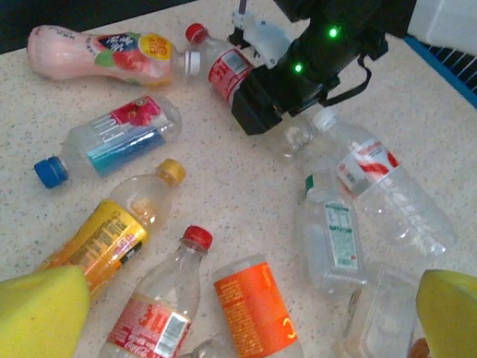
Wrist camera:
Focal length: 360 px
Turning the photo upside down by spinning it 180 degrees, on which side would the blue-capped bottle at 97,147 appear, left or right?
right
If the robot collected items in top-down order as shown in the photo, which of the blue cap at 53,173 or the pink bottle at 63,53 would be collected later?
the blue cap
If someone looks at a mirrored copy of this photo, which side, right or left, should they search for the blue-capped bottle at 97,147?
right
If the pink bottle at 63,53 slid a bit leftward in the camera's view, would the room between it and the gripper become larger or smaller?
larger
